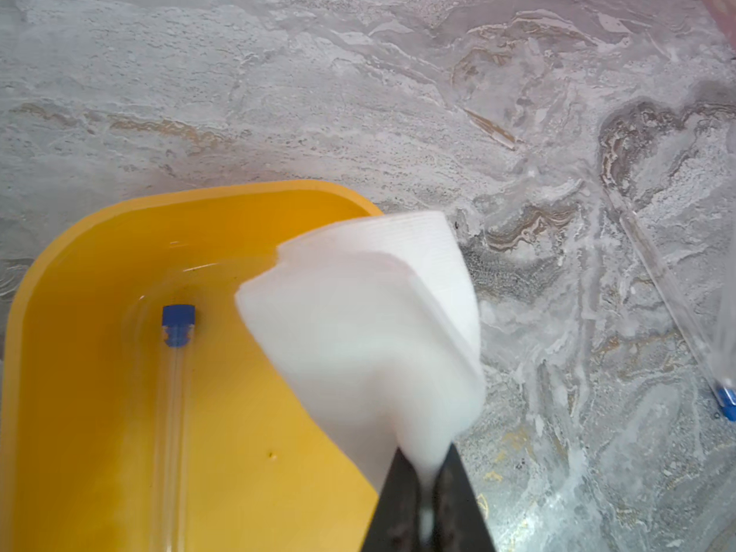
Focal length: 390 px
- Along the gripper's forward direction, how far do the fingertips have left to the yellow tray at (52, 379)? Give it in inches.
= 2.3
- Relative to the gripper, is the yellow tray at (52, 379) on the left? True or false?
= true
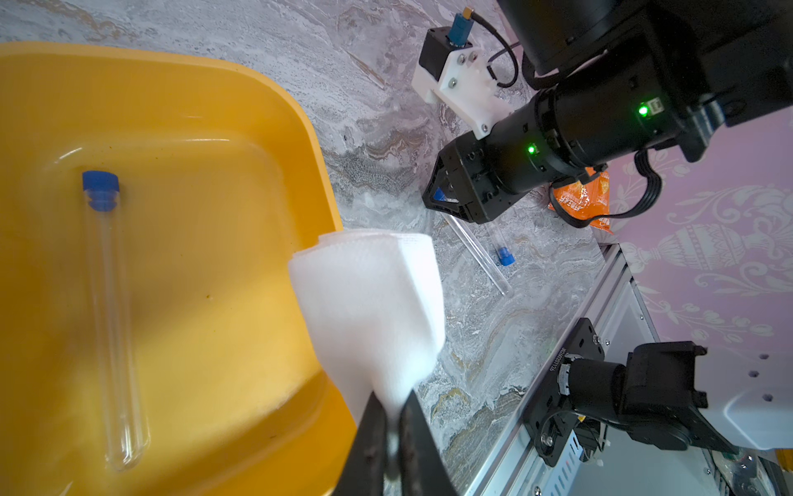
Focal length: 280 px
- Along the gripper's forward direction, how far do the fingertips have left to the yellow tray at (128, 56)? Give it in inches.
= 4.1
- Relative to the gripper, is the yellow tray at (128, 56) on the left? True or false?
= true
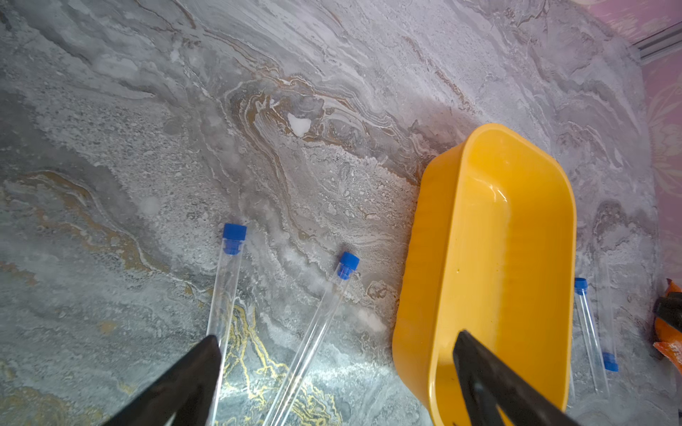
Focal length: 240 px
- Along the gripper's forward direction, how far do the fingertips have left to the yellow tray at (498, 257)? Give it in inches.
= 6.6
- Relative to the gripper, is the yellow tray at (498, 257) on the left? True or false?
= false
